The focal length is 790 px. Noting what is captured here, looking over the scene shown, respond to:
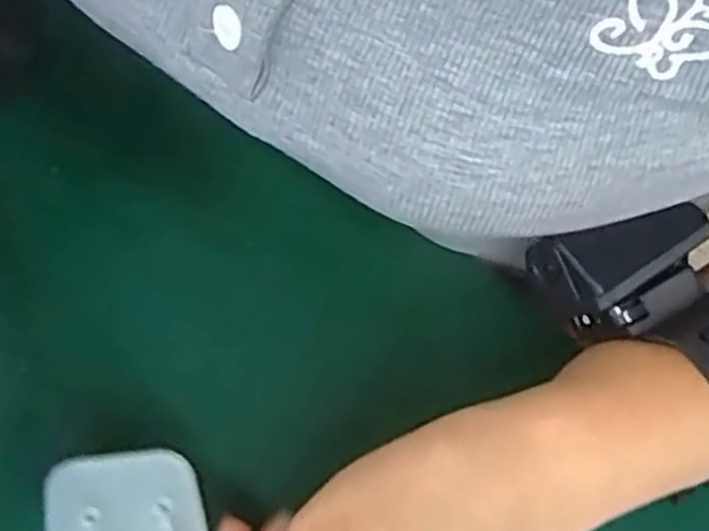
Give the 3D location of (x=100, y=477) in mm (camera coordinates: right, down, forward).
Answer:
(-75, 64, 239)

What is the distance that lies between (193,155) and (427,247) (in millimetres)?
104

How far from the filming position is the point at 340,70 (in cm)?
20.7

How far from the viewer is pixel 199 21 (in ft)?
0.715

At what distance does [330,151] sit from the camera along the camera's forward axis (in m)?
0.221

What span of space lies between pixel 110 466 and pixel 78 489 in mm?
11

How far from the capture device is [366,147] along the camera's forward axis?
0.214m

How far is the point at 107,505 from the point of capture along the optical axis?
9.24 inches

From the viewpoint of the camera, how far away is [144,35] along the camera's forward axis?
0.235m

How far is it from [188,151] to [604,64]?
192 millimetres

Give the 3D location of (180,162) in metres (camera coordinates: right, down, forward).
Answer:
(-0.070, -0.042, 0.326)

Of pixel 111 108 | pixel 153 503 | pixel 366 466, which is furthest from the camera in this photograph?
pixel 111 108

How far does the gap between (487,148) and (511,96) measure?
0.050 ft

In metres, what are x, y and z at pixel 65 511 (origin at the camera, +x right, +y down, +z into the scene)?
(-0.082, 0.071, 0.230)

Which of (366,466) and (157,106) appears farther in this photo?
(157,106)

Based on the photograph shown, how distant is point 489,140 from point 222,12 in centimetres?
7.8

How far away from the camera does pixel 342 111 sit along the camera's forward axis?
212 millimetres

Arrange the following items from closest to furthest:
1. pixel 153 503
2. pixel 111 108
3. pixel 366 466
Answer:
pixel 366 466, pixel 153 503, pixel 111 108

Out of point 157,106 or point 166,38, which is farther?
point 157,106

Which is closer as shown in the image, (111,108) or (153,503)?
(153,503)

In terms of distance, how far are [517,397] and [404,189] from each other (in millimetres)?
71

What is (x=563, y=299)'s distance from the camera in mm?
315

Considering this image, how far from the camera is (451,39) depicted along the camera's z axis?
0.193m
